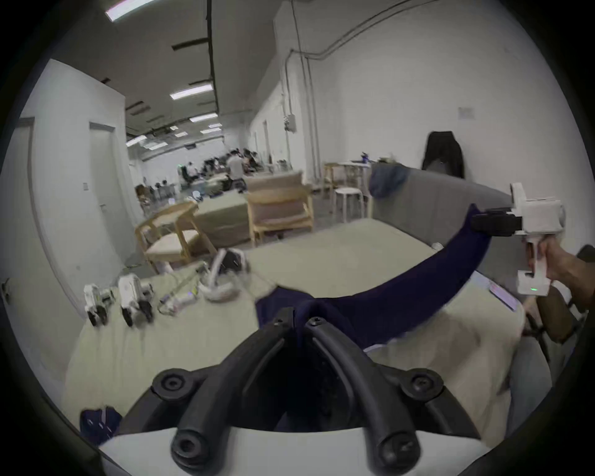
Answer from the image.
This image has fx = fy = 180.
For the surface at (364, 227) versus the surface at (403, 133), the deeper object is the surface at (403, 133).
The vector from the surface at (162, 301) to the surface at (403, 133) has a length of 289.8 cm.
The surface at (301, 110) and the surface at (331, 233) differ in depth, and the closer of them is the surface at (331, 233).
